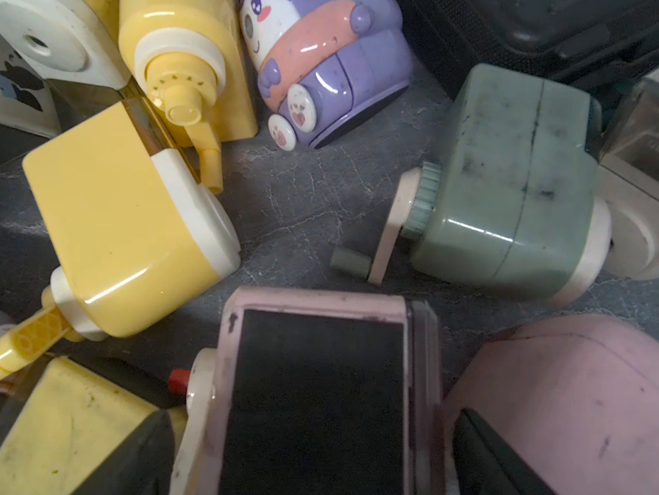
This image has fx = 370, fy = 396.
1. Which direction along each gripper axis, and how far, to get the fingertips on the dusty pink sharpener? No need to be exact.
Left by 0 centimeters, up by 1 centimeter and back by 0 centimeters.
